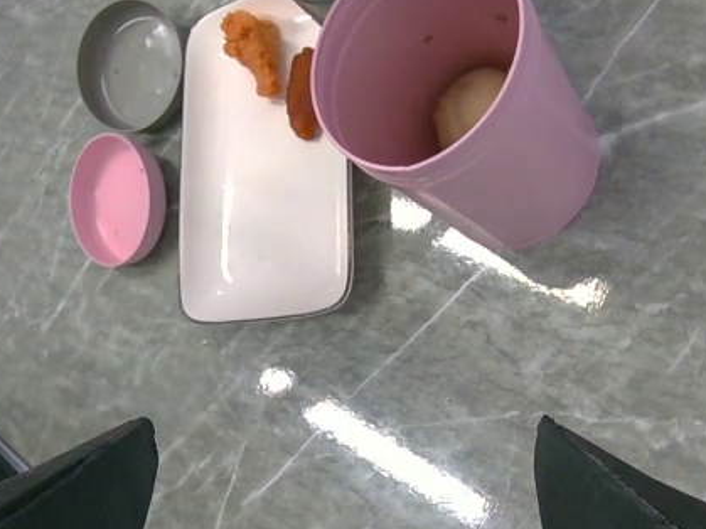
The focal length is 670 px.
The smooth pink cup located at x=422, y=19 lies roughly 276mm from the fingertips.
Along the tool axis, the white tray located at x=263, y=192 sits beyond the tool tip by 338mm.
